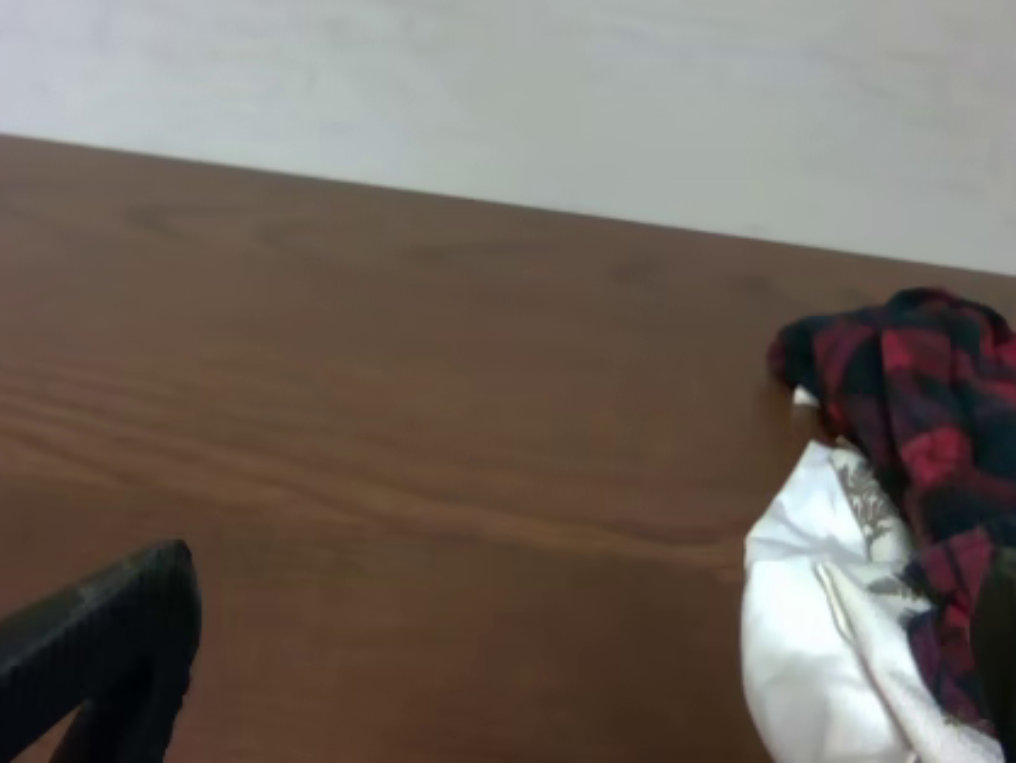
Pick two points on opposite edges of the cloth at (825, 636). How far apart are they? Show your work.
Actual span ≈ 6.8 cm
Edges: (744, 671), (919, 597)
Span in pixels = √((919 − 744)² + (671 − 597)²) = 190 px
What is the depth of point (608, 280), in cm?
53.1
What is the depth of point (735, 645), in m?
0.29
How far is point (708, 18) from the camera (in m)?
0.55
